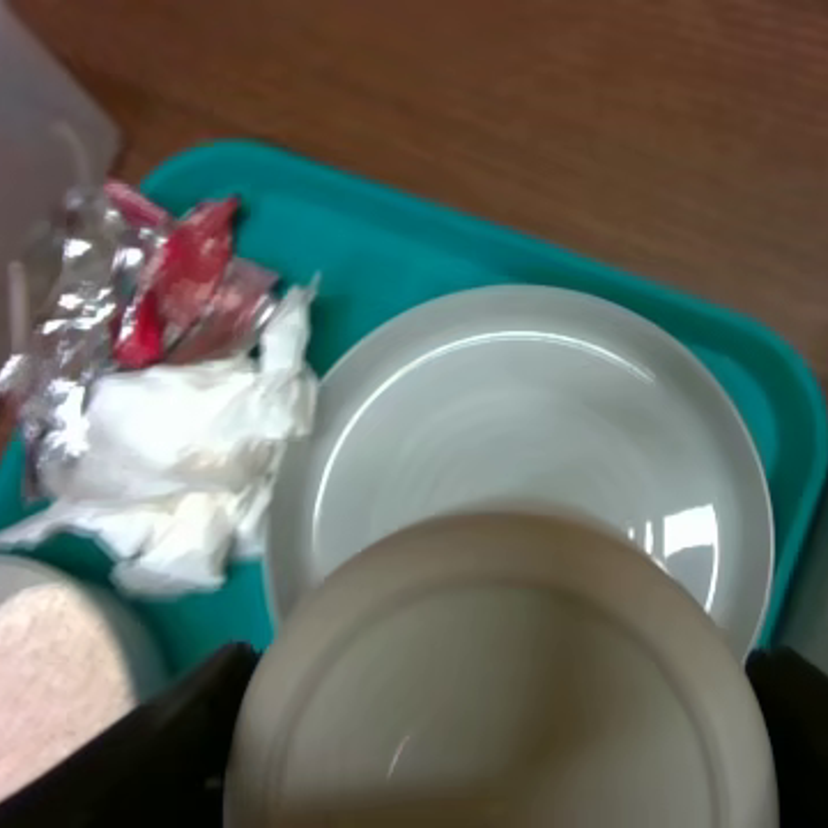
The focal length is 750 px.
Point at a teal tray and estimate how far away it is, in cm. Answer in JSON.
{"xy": [399, 251], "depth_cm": 31.5}
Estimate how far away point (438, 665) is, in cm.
7.8
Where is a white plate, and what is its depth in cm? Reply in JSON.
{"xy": [520, 401], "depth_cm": 29.9}
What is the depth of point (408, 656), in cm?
7.9
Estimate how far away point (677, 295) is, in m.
0.29
